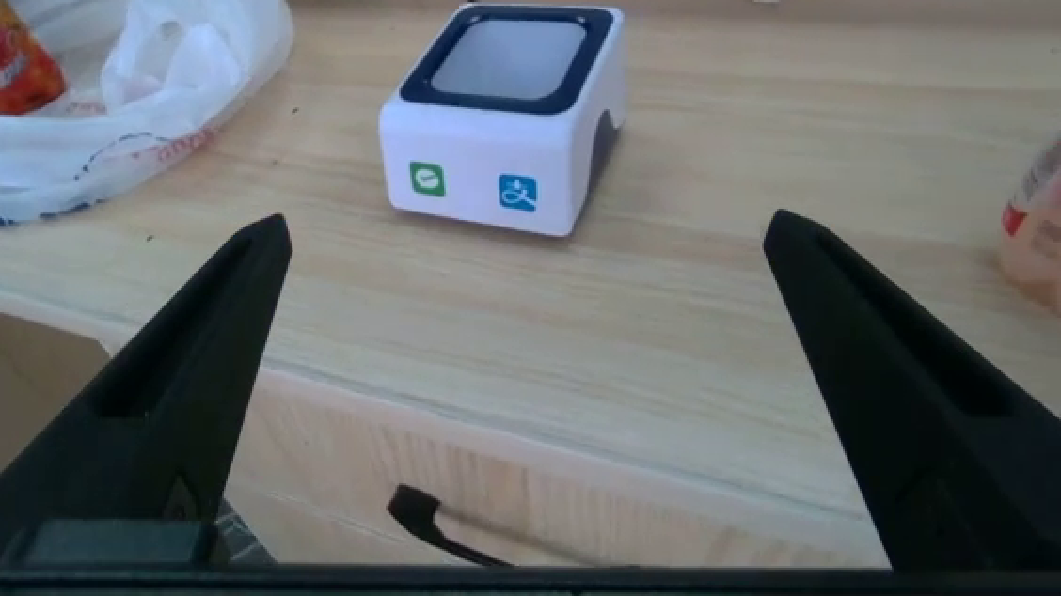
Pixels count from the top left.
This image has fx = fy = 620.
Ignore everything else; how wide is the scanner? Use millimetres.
126 millimeters
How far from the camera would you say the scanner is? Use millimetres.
270 millimeters
